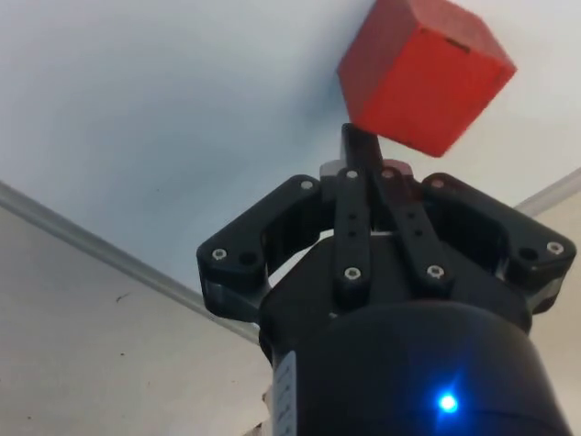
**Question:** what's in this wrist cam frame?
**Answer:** A black robotic gripper with a glowing blue light is right by a red cube on a pale surface.

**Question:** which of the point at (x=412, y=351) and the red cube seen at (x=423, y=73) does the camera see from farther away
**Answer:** Depth comparison of the point at (x=412, y=351) and the red cube seen at (x=423, y=73): the farther is the red cube seen at (x=423, y=73).

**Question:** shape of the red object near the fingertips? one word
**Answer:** Cube

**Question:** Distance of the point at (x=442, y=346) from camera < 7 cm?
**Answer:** No.

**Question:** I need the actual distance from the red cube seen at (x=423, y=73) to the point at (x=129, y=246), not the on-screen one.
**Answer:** The 3D distance between the red cube seen at (x=423, y=73) and the point at (x=129, y=246) comes to 24.1 cm.

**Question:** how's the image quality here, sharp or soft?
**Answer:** It's a bit soft and low-res, but the main objects are still clear.

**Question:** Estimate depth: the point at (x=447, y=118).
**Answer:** Measured from the camera, the point at (x=447, y=118) is 20.4 cm away.

